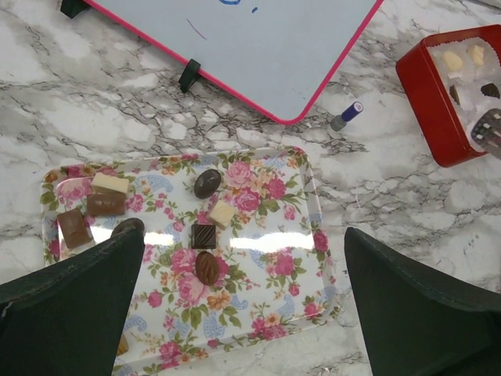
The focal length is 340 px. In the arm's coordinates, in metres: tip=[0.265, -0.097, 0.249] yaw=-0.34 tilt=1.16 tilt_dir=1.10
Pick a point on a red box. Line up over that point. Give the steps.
Red box: pixel (452, 152)
Where the gripper would land: (188, 265)
Gap right in the image ≈ 0.352 m
Gap up in the image ≈ 0.154 m
Image right, in the arm's axes = (cos(yaw), sin(yaw)) = (cos(-0.34), sin(-0.34)) = (0.943, -0.333)
Image up, in the arm's axes = (-sin(yaw), cos(yaw)) = (0.333, 0.943)
Move = gap right * image right + gap up * image up = 0.352 * (0.943, -0.333) + 0.154 * (0.333, 0.943) = (0.383, 0.028) m
Target = tip + move = (0.265, -0.097) + (0.383, 0.028) = (0.648, -0.069) m
Length of the move = sqrt(0.383^2 + 0.028^2) = 0.384 m
Already lined up (within 0.02 m)? 0.384 >= 0.02, so no
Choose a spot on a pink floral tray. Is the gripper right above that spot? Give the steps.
Pink floral tray: pixel (192, 320)
Where the gripper would land: (188, 265)
Gap right in the image ≈ 0.006 m
Gap up in the image ≈ -0.057 m
Image right, in the arm's axes = (cos(yaw), sin(yaw)) = (cos(-0.34), sin(-0.34)) = (0.943, -0.333)
Image up, in the arm's axes = (-sin(yaw), cos(yaw)) = (0.333, 0.943)
Move = gap right * image right + gap up * image up = 0.006 * (0.943, -0.333) + (-0.057) * (0.333, 0.943) = (-0.013, -0.056) m
Target = tip + move = (0.265, -0.097) + (-0.013, -0.056) = (0.252, -0.153) m
Length of the move = sqrt((-0.013)^2 + (-0.056)^2) = 0.057 m
Lined up (within 0.02 m)? 0.057 >= 0.02, so no
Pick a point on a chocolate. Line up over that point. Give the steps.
Chocolate: pixel (208, 180)
Where the gripper would land: (188, 265)
Gap right in the image ≈ 0.015 m
Gap up in the image ≈ 0.088 m
Image right, in the arm's axes = (cos(yaw), sin(yaw)) = (cos(-0.34), sin(-0.34)) = (0.943, -0.333)
Image up, in the arm's axes = (-sin(yaw), cos(yaw)) = (0.333, 0.943)
Move = gap right * image right + gap up * image up = 0.015 * (0.943, -0.333) + 0.088 * (0.333, 0.943) = (0.043, 0.078) m
Target = tip + move = (0.265, -0.097) + (0.043, 0.078) = (0.308, -0.019) m
Length of the move = sqrt(0.043^2 + 0.078^2) = 0.089 m
Already lined up (within 0.02 m)? 0.089 >= 0.02, so no
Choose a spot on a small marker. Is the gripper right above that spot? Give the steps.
Small marker: pixel (340, 121)
Where the gripper would land: (188, 265)
Gap right in the image ≈ 0.185 m
Gap up in the image ≈ 0.185 m
Image right, in the arm's axes = (cos(yaw), sin(yaw)) = (cos(-0.34), sin(-0.34)) = (0.943, -0.333)
Image up, in the arm's axes = (-sin(yaw), cos(yaw)) = (0.333, 0.943)
Move = gap right * image right + gap up * image up = 0.185 * (0.943, -0.333) + 0.185 * (0.333, 0.943) = (0.236, 0.113) m
Target = tip + move = (0.265, -0.097) + (0.236, 0.113) = (0.501, 0.016) m
Length of the move = sqrt(0.236^2 + 0.113^2) = 0.262 m
Lined up (within 0.02 m)? 0.262 >= 0.02, so no
